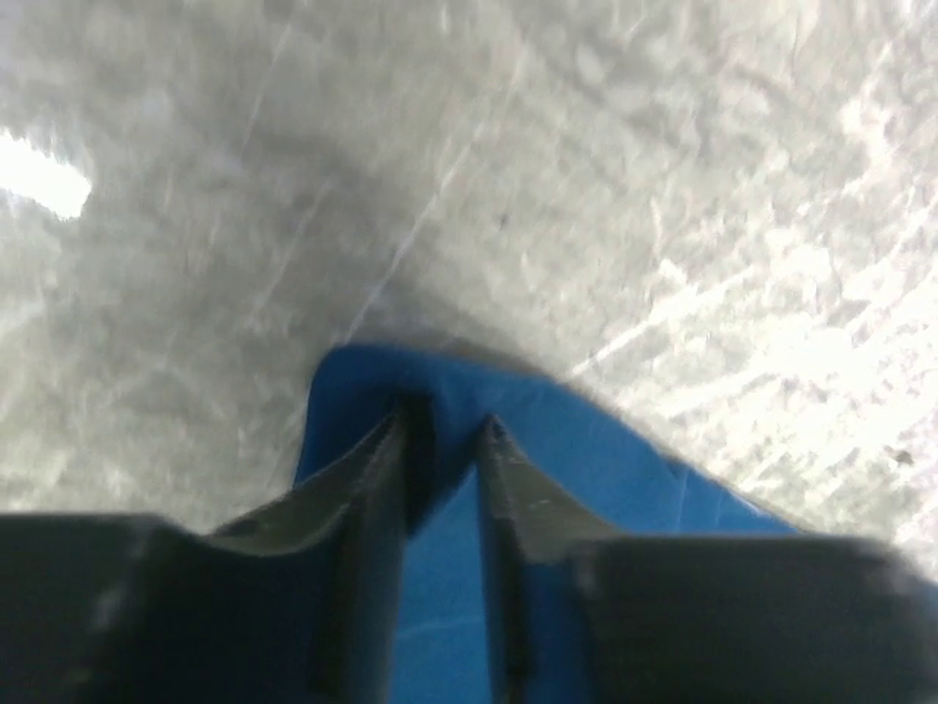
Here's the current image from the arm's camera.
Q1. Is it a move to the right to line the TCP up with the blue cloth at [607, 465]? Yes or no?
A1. Yes

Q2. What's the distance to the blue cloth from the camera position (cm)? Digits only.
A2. 20.2

